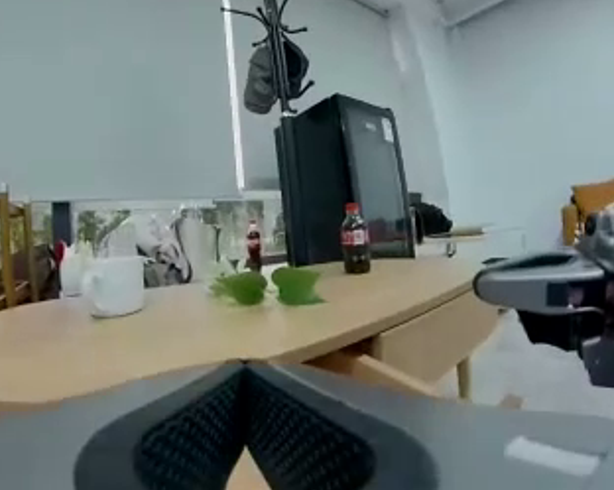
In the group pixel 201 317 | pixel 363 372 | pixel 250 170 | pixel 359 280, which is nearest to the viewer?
pixel 363 372

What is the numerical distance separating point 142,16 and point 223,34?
46.9 cm

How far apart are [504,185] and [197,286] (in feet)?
11.188

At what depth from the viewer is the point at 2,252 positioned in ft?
1.401

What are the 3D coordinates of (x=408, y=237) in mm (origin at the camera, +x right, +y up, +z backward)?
(437, 30, -1286)

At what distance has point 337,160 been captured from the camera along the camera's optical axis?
108.0 centimetres

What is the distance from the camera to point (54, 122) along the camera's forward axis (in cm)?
89.7

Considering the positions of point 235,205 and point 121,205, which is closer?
point 121,205

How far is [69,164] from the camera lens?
95.2 cm

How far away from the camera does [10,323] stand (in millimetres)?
309

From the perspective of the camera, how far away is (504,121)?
2.883m

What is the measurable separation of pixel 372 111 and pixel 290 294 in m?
1.018

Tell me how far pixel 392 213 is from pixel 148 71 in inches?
51.41

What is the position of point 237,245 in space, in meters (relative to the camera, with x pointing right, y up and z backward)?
(-0.371, -0.003, -1.558)

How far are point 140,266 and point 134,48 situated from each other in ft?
4.331

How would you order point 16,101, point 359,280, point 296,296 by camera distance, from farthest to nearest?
point 16,101 > point 359,280 > point 296,296

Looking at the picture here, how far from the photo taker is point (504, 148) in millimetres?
2933

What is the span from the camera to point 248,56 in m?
1.506

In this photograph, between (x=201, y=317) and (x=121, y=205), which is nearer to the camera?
(x=201, y=317)

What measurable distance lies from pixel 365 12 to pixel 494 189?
7.379ft

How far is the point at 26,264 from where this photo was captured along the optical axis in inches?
24.79

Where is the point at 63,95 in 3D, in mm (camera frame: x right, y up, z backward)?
(-1025, 643, -913)
